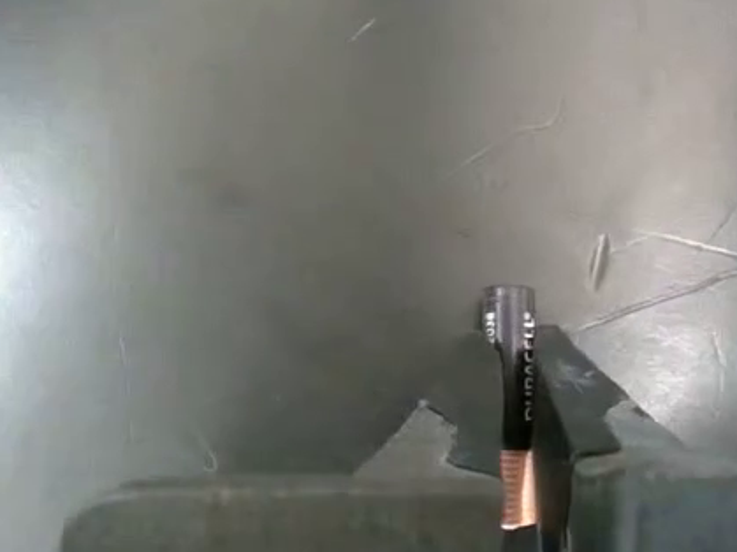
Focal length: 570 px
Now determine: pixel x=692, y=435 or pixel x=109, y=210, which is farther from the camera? pixel x=109, y=210
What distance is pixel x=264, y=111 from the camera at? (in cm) about 10.3 cm
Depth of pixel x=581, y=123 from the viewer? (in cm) about 9.4 cm
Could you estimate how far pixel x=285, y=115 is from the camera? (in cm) about 10.2 cm
